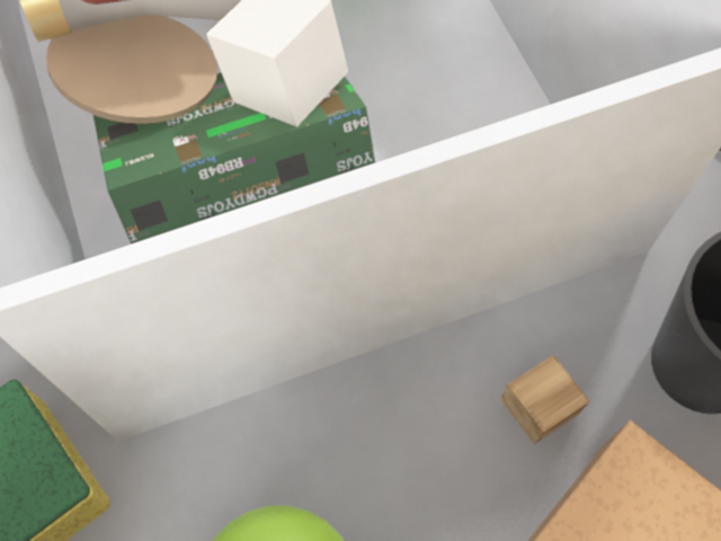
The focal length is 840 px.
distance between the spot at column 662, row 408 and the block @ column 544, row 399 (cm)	7.0
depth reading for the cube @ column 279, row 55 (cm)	36.3
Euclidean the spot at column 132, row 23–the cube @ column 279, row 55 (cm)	12.2
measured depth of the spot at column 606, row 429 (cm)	42.4
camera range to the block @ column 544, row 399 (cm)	40.2
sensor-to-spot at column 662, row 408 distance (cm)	42.9
